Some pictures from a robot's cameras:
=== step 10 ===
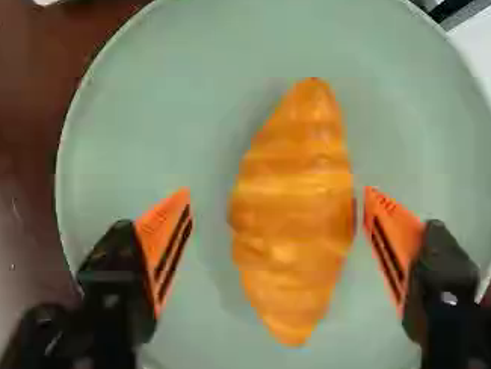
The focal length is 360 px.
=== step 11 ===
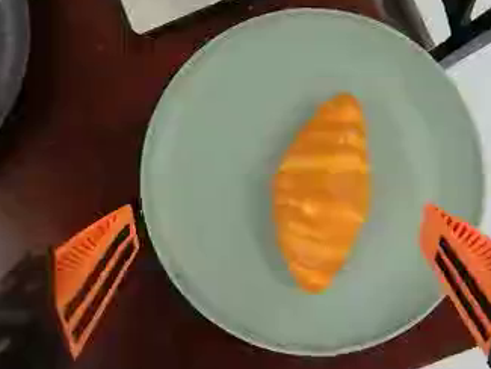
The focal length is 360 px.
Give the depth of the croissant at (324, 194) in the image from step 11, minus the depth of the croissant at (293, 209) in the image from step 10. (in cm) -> 6.2 cm
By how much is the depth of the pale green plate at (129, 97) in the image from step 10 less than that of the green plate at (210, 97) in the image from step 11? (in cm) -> 7.0 cm
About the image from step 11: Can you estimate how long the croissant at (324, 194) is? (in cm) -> 13.1 cm
